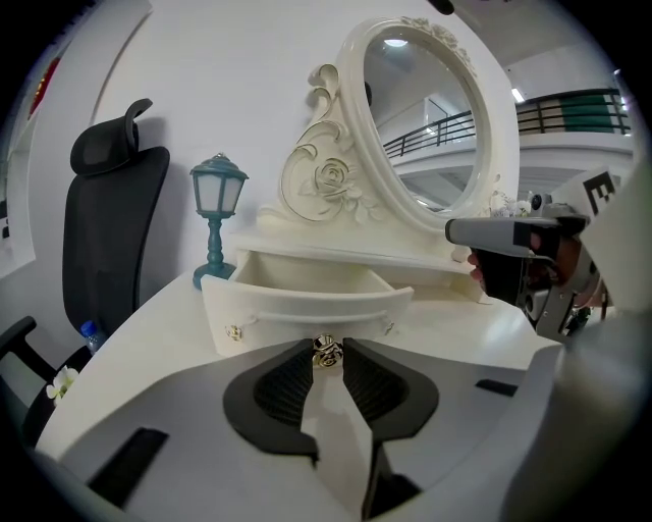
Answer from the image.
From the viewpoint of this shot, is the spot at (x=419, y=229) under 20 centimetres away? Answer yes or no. No
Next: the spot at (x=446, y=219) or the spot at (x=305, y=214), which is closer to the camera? The spot at (x=305, y=214)
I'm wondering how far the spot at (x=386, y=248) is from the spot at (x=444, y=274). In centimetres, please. 22.4 centimetres
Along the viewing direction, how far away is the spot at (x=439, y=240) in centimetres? 34.6 centimetres
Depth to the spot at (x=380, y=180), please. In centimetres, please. 25.9 centimetres
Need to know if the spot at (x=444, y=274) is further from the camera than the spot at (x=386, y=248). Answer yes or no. Yes
